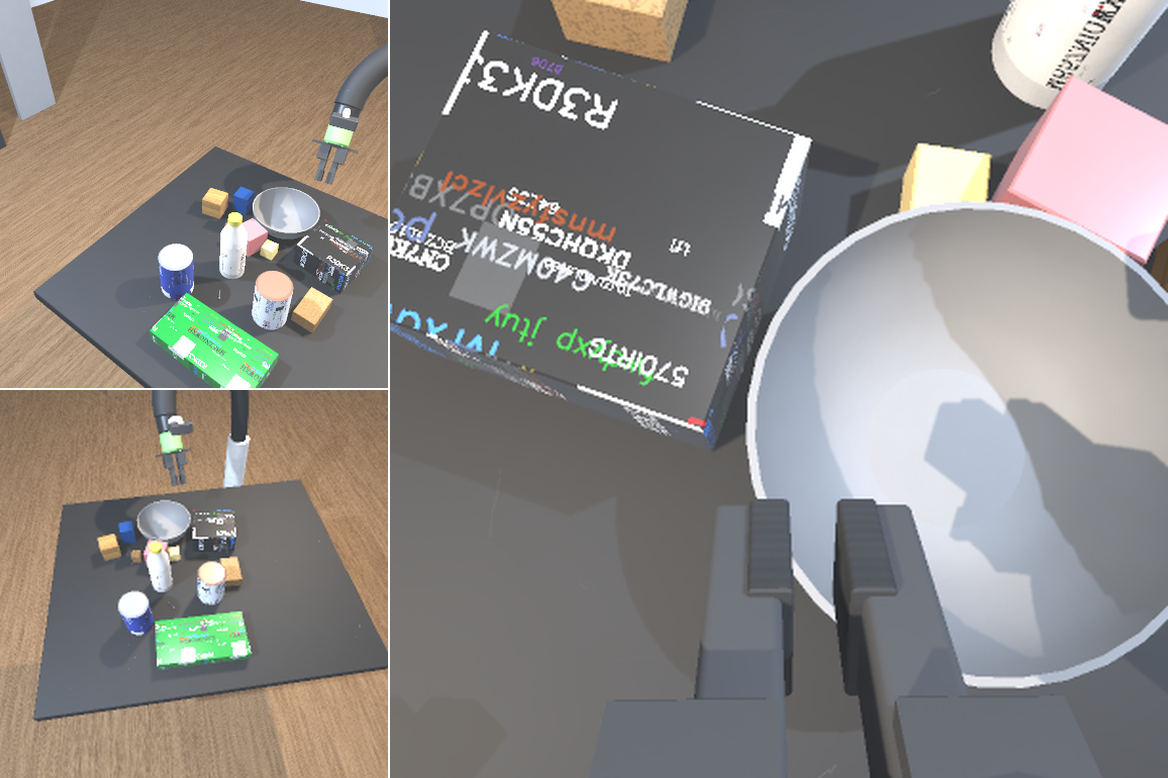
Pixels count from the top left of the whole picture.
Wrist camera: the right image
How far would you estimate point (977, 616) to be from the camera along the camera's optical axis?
271 millimetres

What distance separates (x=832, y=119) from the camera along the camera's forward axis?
13.16 inches

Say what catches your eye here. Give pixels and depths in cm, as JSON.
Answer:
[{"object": "bowl", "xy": [999, 431], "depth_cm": 30.5}, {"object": "box", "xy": [589, 240], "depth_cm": 24.9}, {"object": "block", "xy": [945, 176], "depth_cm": 29.7}]

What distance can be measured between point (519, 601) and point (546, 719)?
1.81 inches

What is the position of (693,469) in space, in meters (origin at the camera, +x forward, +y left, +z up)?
(0.301, 0.036, -0.033)

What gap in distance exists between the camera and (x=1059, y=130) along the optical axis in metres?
0.274

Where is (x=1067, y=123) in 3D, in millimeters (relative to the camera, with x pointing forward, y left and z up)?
(274, -111, 103)

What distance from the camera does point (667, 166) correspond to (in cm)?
25.6

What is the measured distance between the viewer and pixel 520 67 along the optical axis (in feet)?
0.857

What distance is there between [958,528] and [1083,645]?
0.216 feet

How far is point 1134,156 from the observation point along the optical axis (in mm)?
273

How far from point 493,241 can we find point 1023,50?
24.0 centimetres

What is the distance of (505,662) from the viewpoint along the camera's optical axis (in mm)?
284

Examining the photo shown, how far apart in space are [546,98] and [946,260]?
0.165m

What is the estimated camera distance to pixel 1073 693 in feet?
0.951
